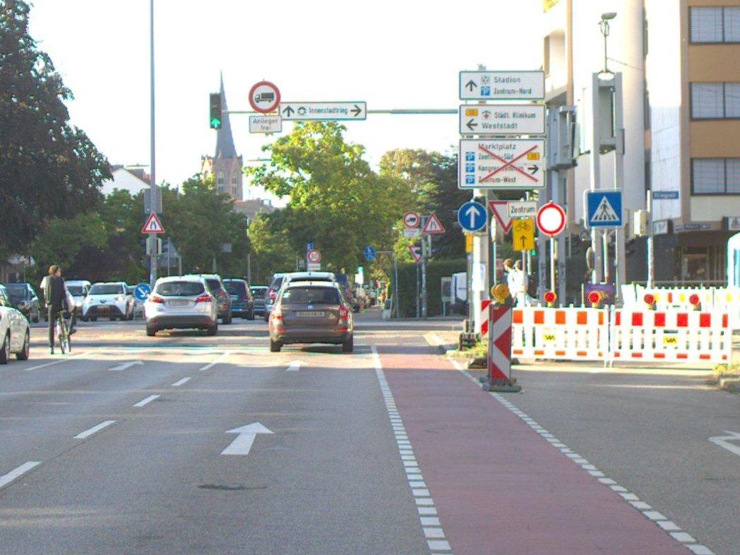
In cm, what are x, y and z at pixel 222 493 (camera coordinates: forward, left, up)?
(1728, 105, -152)

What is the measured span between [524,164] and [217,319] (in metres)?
10.2

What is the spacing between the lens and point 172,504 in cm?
1649

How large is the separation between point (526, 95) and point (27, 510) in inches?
1552

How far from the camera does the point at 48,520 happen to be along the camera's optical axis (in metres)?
15.3

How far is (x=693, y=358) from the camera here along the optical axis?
4321cm

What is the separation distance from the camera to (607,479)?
18985mm

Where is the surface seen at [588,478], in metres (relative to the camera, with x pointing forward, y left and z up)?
(19.06, -1.70, -1.55)

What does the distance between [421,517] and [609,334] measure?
92.9ft

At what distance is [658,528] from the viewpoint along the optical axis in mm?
15238

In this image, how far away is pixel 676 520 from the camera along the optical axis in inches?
622

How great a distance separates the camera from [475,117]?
5407cm

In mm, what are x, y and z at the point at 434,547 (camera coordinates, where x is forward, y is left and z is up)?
(13849, -367, -1524)

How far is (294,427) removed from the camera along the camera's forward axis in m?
25.1

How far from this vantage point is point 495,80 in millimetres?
54482
